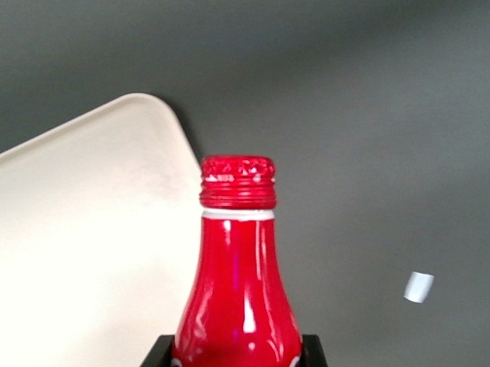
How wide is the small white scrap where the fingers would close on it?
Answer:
Just about 2.4cm.
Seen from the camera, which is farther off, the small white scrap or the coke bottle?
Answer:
Looks like the small white scrap.
